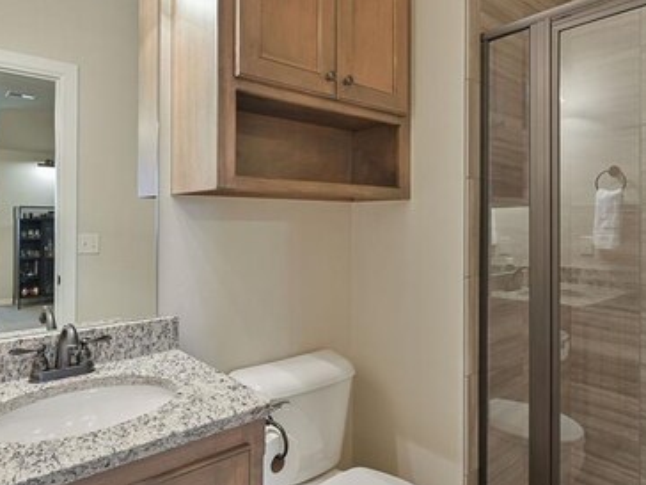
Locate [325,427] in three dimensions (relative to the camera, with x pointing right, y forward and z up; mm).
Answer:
(4, 1704, -657)

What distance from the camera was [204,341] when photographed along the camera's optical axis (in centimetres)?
157

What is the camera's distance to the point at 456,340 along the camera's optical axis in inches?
65.4

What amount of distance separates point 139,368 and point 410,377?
3.29 ft

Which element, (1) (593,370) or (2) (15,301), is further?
(1) (593,370)

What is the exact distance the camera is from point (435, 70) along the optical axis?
1687mm

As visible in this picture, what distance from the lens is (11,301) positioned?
1.24 metres

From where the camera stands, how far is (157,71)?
56.5 inches

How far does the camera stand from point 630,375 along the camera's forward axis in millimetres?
1849

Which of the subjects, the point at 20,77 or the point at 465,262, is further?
the point at 465,262

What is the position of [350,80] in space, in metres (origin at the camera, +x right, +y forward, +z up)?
(0.09, 1.52, 0.54)

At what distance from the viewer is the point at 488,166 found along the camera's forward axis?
170cm

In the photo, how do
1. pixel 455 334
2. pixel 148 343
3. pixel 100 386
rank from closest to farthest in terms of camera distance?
pixel 100 386 < pixel 148 343 < pixel 455 334

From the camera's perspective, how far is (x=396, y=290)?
1.85 meters

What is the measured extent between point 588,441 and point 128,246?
1.75 meters

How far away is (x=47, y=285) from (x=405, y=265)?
4.00 ft

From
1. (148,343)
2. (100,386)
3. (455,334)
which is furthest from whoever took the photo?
(455,334)

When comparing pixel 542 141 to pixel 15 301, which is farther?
pixel 542 141

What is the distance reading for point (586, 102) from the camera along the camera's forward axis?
163cm

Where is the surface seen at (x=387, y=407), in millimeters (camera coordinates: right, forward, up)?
(250, 1894, -650)

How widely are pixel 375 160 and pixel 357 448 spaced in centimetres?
121

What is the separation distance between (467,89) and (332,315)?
3.34 feet

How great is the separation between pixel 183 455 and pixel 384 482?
0.92 metres
